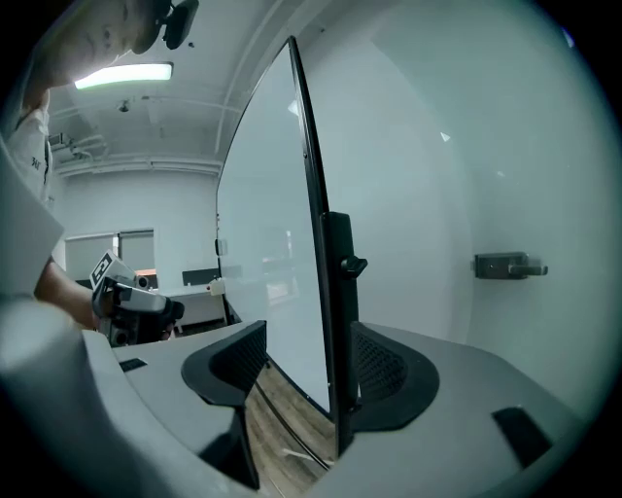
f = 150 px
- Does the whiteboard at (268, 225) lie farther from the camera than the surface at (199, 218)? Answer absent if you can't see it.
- no
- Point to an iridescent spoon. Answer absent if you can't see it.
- absent
